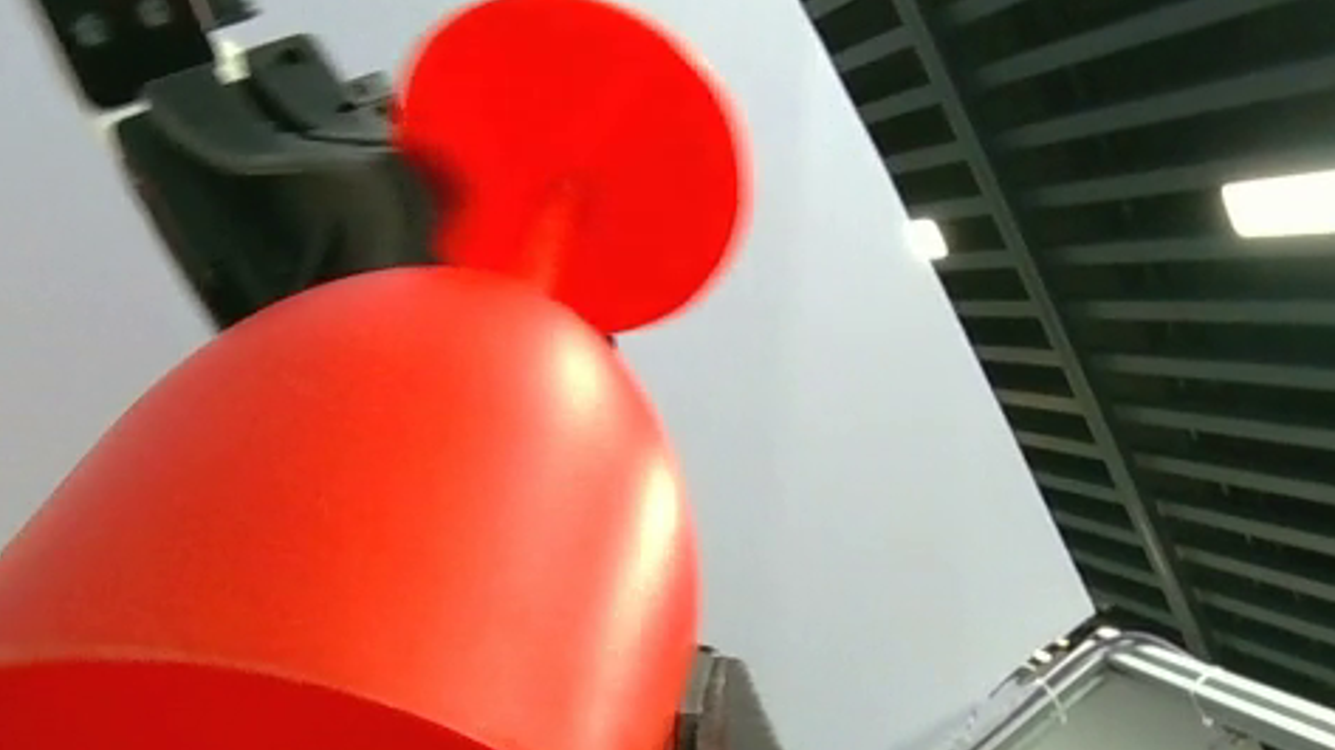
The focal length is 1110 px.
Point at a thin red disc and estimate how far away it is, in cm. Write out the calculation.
Position in the image: (580, 145)
Endpoints: (405, 74), (738, 227)
Size in the image = sqrt((738 - 405)^2 + (227 - 74)^2) = 366 px
True size ≈ 7.3 cm
Depth = focal length * true size / size in the image = 1110 * 7.3 / 366 = 22.1 cm
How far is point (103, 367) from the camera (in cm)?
72.0
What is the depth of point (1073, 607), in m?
0.978
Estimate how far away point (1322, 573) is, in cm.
256.4
